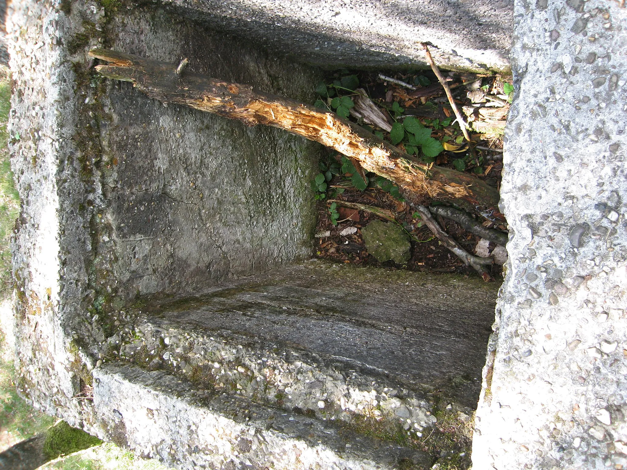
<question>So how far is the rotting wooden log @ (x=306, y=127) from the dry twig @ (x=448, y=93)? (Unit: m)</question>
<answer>My estimate is 0.39 m.</answer>
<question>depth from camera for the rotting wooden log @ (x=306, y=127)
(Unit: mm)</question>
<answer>Roughly 1138 mm from the viewpoint.</answer>
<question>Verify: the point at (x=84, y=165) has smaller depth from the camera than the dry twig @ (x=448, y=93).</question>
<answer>Yep.</answer>
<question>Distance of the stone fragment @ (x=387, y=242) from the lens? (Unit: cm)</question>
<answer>Looks like 144 cm.</answer>
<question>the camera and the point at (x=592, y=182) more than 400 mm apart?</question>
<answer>Yep.</answer>
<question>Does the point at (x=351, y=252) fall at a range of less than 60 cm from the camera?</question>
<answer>Nope.</answer>
